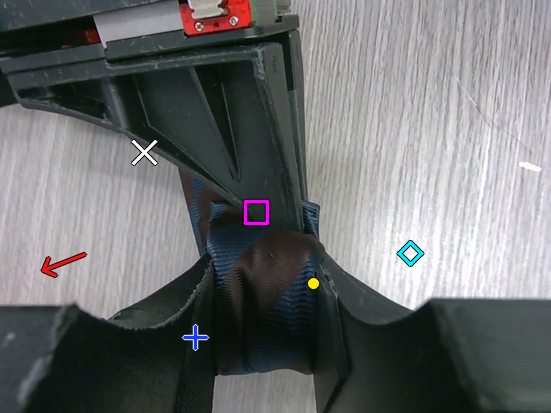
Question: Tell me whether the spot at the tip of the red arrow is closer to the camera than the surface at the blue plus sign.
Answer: no

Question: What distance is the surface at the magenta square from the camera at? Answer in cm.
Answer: 13.6

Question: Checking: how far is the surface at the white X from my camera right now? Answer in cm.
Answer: 17.6

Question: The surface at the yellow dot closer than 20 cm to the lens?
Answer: yes

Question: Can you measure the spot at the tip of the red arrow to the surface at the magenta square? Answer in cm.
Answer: 13.1

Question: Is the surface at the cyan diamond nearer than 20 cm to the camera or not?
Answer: yes

